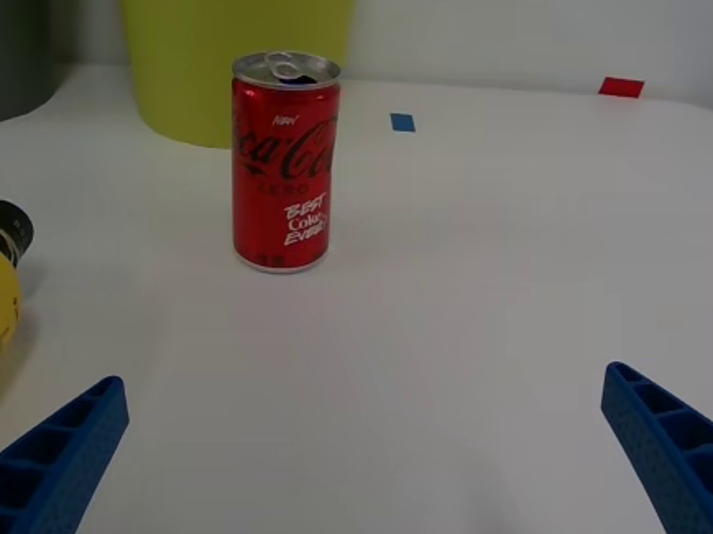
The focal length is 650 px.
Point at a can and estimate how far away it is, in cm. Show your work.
Pixel: (285, 163)
Edge pixels: (285, 53), (285, 271)
Span in the image = 271 - 53 = 218 px
Physical span ≈ 11.1 cm
Depth = focal length · physical span / span in the image = 650 · 11.1 / 218 = 33.1 cm
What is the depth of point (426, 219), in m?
0.40
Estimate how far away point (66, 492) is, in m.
0.12
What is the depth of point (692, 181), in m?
0.49
